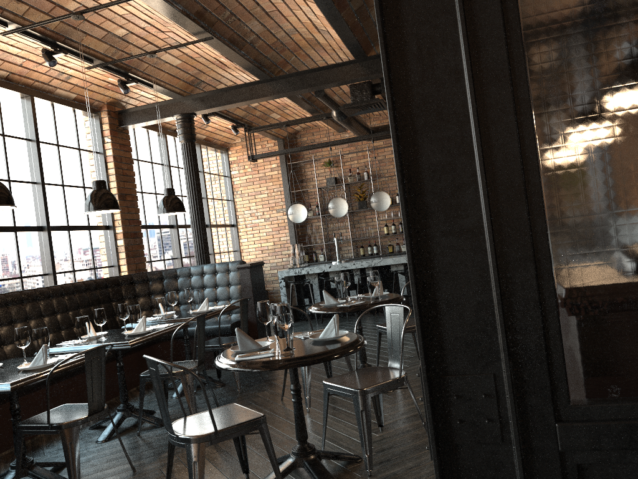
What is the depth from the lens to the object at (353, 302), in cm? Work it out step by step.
Edges: (338, 302), (366, 302)
True size parallel to the image plane ~ 23.0 cm
Size in pixels = 366 - 338 = 28 px
Focal length ~ 550 px
Distance = focal length * true size / size in pixels = 550 * 23.0 / 28 = 451.8 cm
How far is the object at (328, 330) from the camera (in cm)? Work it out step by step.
Edges: (310, 339), (338, 315)
True size parallel to the image plane ~ 21.3 cm
Size in pixels = sqrt((338 - 310)**2 + (339 - 315)**2) = 37 px
Distance = focal length * true size / size in pixels = 550 * 21.3 / 37 = 316.6 cm
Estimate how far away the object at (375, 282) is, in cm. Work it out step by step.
Edges: (373, 270), (378, 296)
True size parallel to the image plane ~ 23.1 cm
Size in pixels = sqrt((378 - 373)**2 + (296 - 270)**2) = 26 px
Distance = focal length * true size / size in pixels = 550 * 23.1 / 26 = 488.7 cm
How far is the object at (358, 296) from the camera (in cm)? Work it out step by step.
Edges: (350, 297), (370, 295)
True size parallel to the image plane ~ 19.0 cm
Size in pixels = sqrt((370 - 350)**2 + (297 - 295)**2) = 20 px
Distance = focal length * true size / size in pixels = 550 * 19.0 / 20 = 522.5 cm
